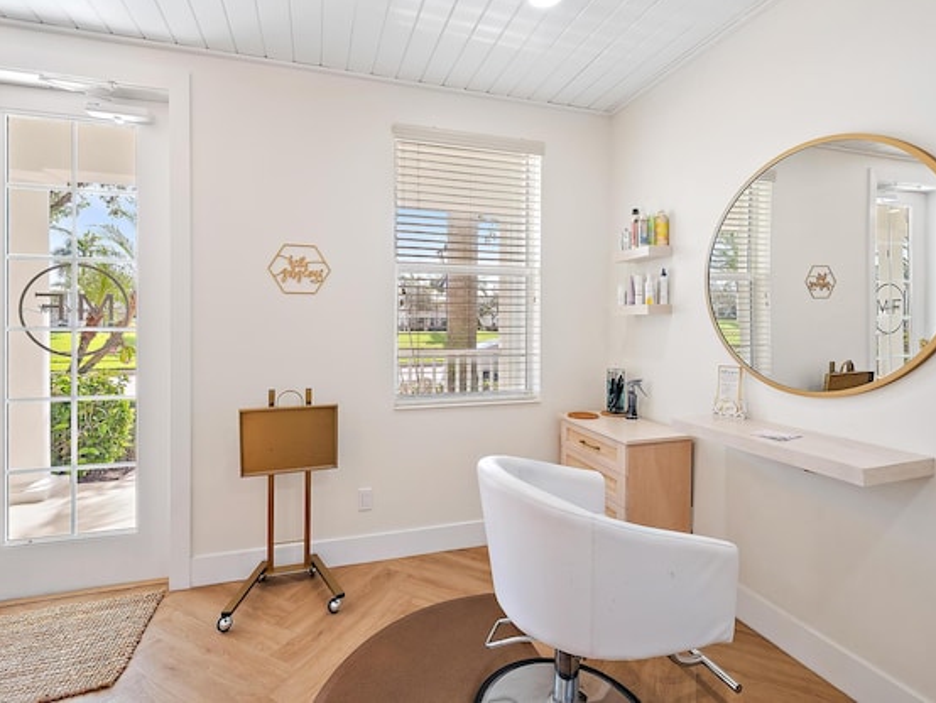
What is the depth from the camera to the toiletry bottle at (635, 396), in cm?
282.4
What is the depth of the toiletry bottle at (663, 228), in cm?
261.4
